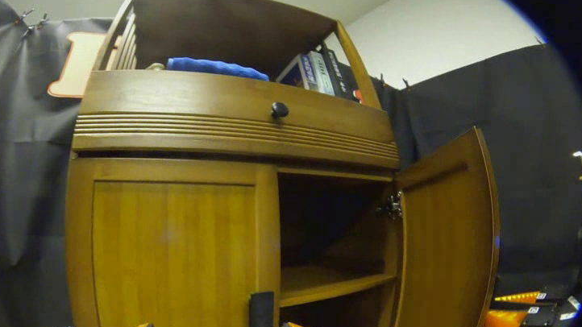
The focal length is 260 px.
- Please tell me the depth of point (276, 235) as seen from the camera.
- about 32.1 centimeters
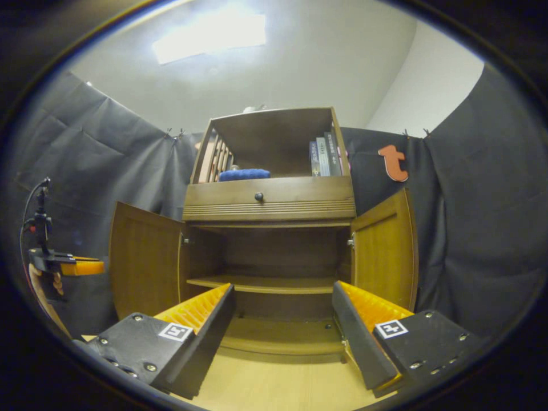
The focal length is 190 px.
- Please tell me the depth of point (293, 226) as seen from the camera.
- about 52.6 centimeters
